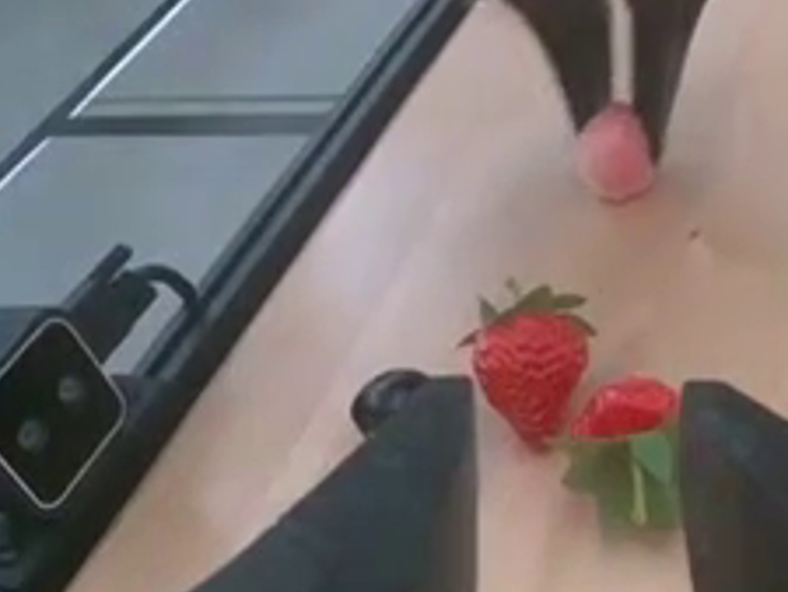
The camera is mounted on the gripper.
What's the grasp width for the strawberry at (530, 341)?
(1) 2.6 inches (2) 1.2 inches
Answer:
2
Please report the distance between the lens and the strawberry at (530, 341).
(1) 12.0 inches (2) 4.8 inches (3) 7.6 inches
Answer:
1
